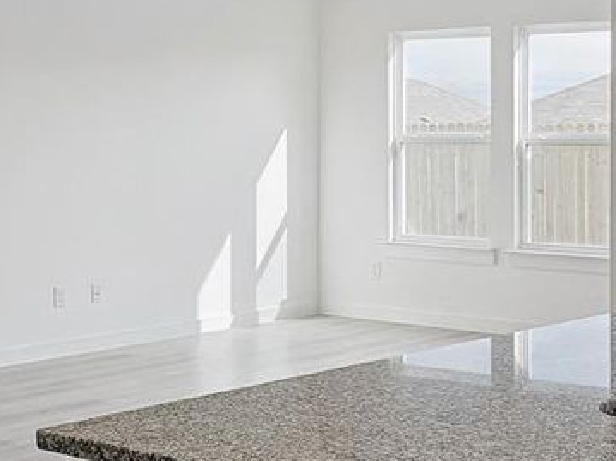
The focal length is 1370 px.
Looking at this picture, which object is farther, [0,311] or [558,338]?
[0,311]

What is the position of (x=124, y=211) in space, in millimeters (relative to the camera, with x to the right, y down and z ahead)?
(-1104, -119, 8363)

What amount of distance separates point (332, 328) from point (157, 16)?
2316 mm

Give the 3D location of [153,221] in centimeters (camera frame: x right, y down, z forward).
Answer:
(-95, -6, 853)

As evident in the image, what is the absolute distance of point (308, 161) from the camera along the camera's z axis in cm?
957

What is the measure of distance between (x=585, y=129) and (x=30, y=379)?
3631mm

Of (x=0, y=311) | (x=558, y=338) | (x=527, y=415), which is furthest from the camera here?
(x=0, y=311)

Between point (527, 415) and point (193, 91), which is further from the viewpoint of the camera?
point (193, 91)

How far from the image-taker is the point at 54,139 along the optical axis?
26.1 ft

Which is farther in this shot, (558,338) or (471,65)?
(471,65)

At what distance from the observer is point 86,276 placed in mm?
8171

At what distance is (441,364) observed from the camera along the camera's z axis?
2651mm

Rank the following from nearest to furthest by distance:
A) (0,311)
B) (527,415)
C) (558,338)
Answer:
(527,415)
(558,338)
(0,311)

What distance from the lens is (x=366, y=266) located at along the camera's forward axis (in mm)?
9461

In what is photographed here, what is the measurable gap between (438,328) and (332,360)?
1.44 metres

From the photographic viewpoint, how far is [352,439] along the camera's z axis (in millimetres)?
2040

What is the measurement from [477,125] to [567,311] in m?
1.38

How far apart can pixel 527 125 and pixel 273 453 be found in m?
6.95

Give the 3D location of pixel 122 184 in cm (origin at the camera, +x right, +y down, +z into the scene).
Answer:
(-111, -28, 834)

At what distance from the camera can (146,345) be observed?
840 centimetres

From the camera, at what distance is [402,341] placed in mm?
8416

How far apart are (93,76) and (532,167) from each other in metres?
2.80

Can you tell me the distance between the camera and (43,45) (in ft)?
25.8
